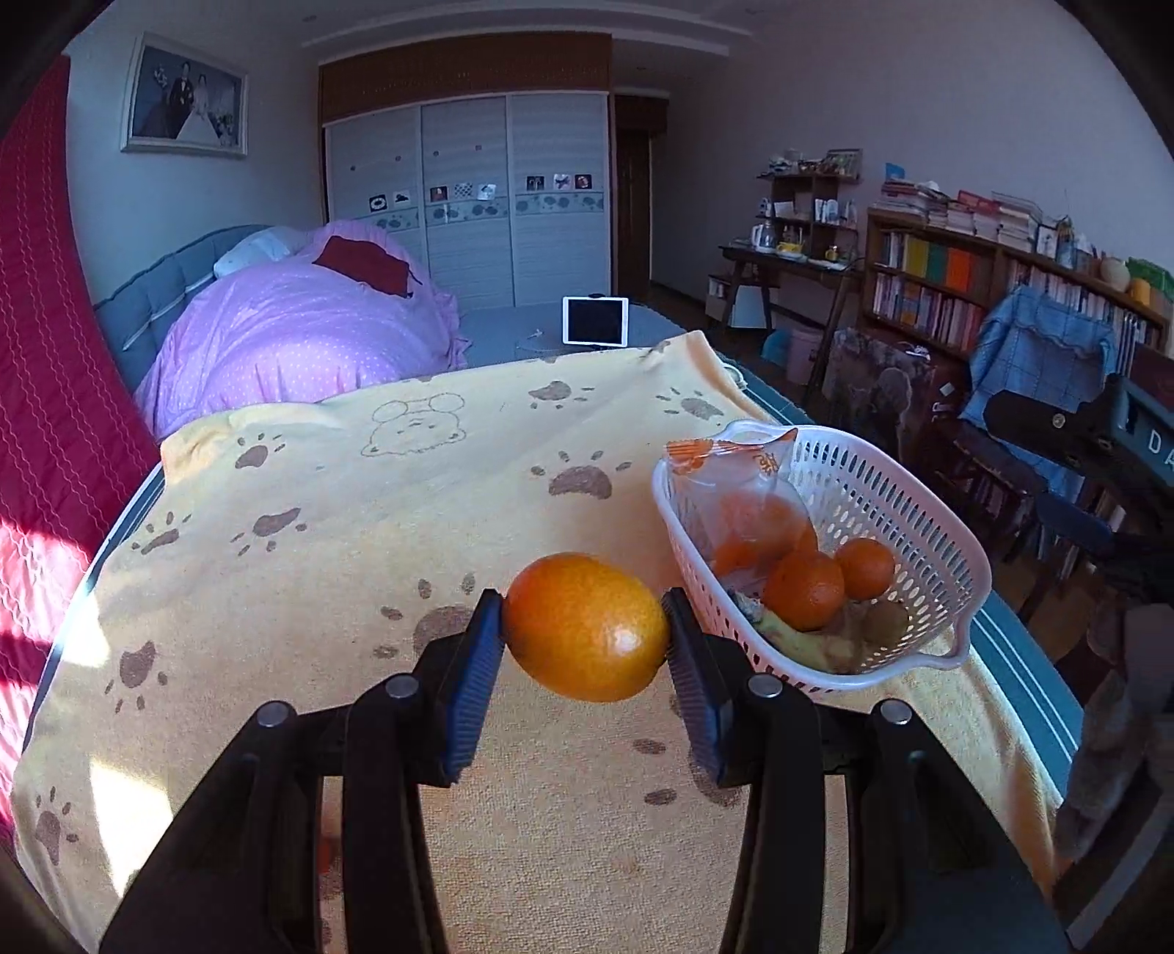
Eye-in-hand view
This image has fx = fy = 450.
1. Tearing strips off a print of this image starting at its bottom, which of the tablet or the big orange fruit located at (585, 627) is torn away first?
The big orange fruit.
2. Which thirds line could the yellow towel located at (307, 544) reach without crossing the centre of the frame: right or left?
Left.
3. If this image were projected onto a see-through screen, is the yellow towel located at (307, 544) on the right or left for viewers on the projector's side?
Left.
4. Would the big orange fruit located at (585, 627) need a longer hook than the tablet to pull it in to the camera?
No.
